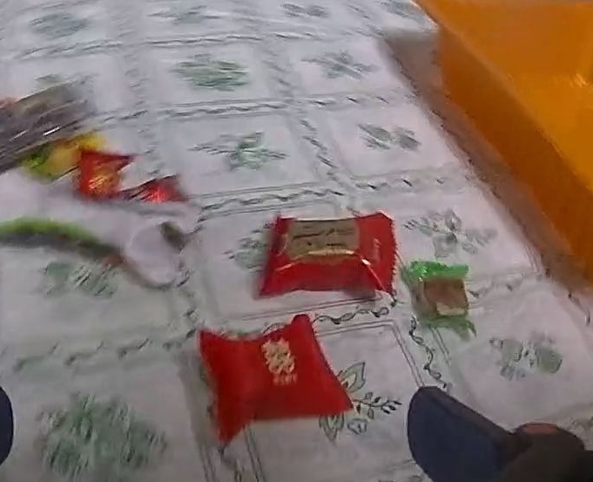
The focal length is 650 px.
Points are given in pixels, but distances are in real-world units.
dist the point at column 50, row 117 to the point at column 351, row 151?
Estimated: 182 millimeters.
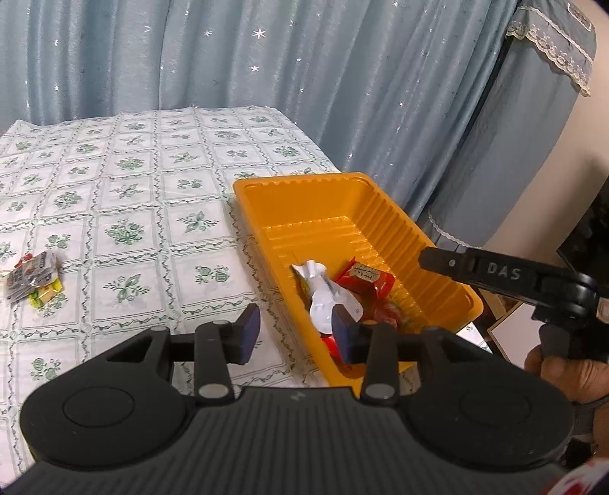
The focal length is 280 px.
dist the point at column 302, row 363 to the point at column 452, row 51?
Estimated: 1237 millimeters.
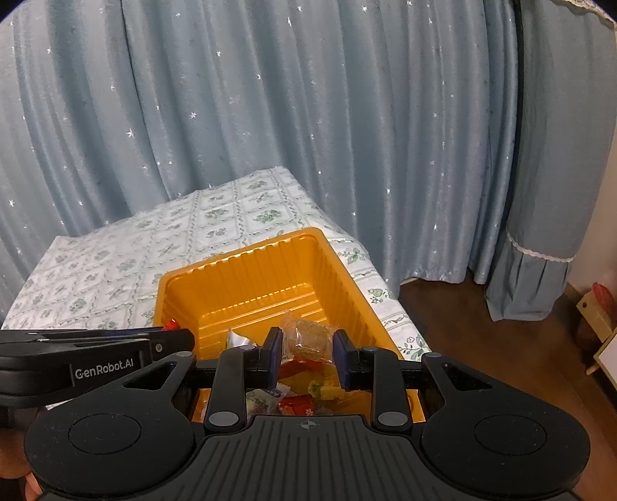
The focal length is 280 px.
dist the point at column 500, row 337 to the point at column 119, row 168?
Estimated: 1528 millimeters.
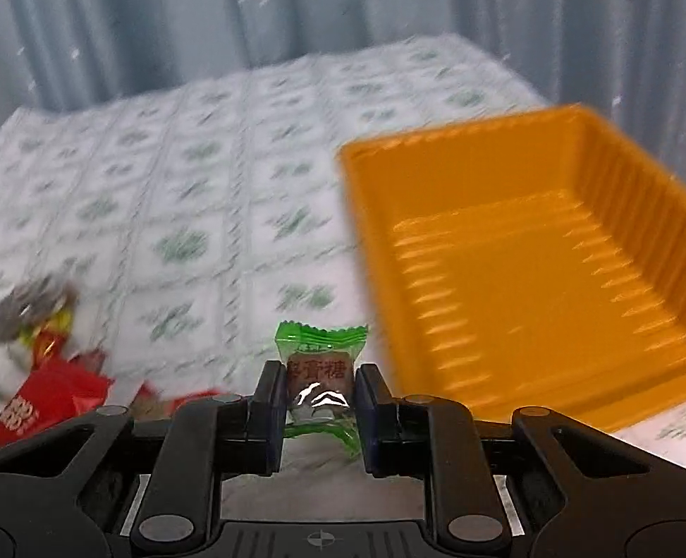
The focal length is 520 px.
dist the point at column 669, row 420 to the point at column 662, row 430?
Estimated: 9 millimeters.
